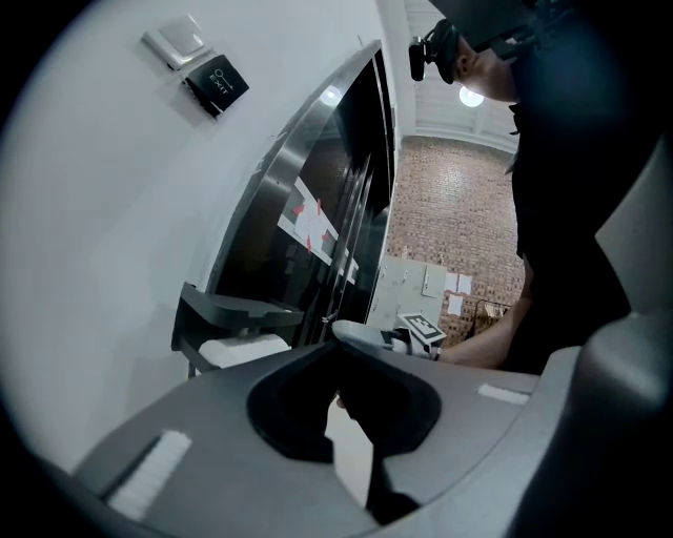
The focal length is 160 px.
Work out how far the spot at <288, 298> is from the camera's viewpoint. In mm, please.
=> Somewhere near 448 mm.
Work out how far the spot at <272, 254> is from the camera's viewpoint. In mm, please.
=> Somewhere near 354 mm.
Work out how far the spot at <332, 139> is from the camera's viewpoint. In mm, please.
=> Somewhere near 513 mm.
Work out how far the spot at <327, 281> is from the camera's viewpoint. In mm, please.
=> Somewhere near 673 mm.
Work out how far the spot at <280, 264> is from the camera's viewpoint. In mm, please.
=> Somewhere near 389 mm.
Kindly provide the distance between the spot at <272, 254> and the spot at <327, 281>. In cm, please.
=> Straight line: 34.8 cm.
